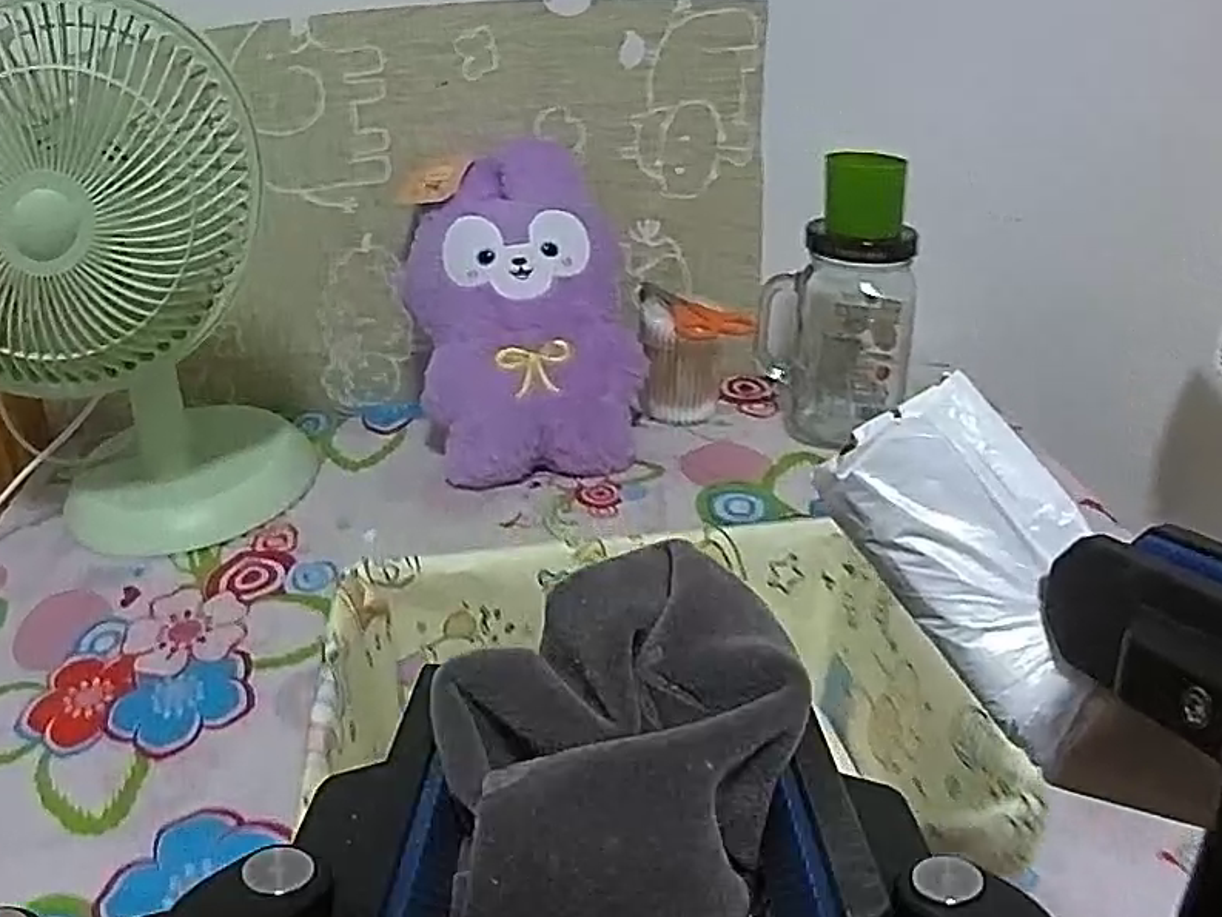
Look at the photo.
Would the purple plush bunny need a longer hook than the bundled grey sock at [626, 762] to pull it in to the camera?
yes
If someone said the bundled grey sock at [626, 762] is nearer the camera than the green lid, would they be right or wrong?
right
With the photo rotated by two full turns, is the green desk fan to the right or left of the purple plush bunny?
left
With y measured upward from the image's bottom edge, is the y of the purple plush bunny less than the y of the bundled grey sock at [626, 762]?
no
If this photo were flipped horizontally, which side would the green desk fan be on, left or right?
right
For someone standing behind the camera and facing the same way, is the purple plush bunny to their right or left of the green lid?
left
